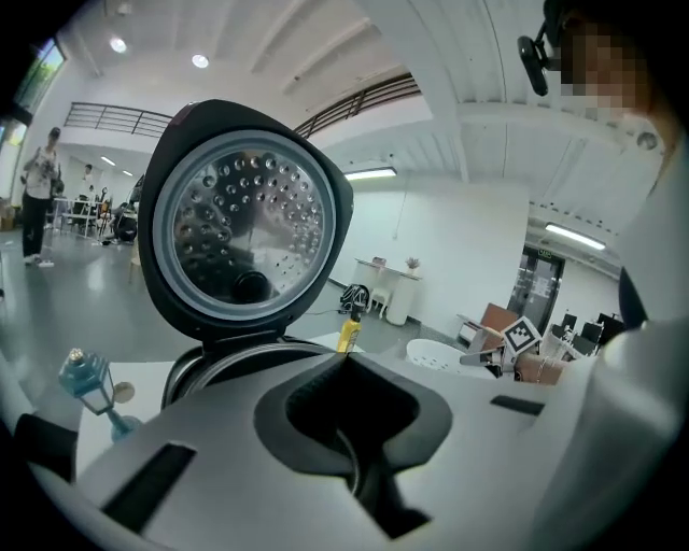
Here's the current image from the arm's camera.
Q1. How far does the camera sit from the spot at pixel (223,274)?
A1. 0.16m.

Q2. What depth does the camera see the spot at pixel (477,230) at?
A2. 1.87m.

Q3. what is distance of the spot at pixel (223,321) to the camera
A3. 0.17m.

